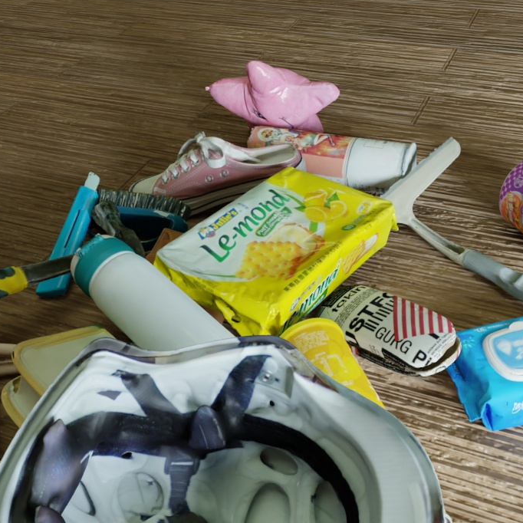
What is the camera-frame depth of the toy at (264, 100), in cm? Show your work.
Edge pixels: (205, 87), (321, 122)
Physical size across the line of sight: about 16.8 cm
Size in pixels = sqrt((321 - 205)^2 + (122 - 87)^2) = 121 px
Focal length: about 700 px
Distance = focal length * physical size / size in pixels = 700 * 16.8 / 121 = 97.2 cm
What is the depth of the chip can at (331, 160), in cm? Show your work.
Edge pixels: (246, 145), (415, 164)
Physical size across the line of sight: about 22.2 cm
Size in pixels = sqrt((415 - 246)^2 + (164 - 145)^2) = 170 px
Distance = focal length * physical size / size in pixels = 700 * 22.2 / 170 = 91.4 cm
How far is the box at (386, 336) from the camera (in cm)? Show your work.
Edge pixels: (321, 303), (456, 359)
Physical size across the line of sight: about 13.8 cm
Size in pixels = sqrt((456 - 321)^2 + (359 - 303)^2) = 146 px
Distance = focal length * physical size / size in pixels = 700 * 13.8 / 146 = 66.2 cm
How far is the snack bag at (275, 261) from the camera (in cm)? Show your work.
Edge pixels: (204, 307), (374, 196)
Physical size across the line of sight: about 21.3 cm
Size in pixels = sqrt((374 - 204)^2 + (307 - 196)^2) = 203 px
Distance = focal length * physical size / size in pixels = 700 * 21.3 / 203 = 73.4 cm
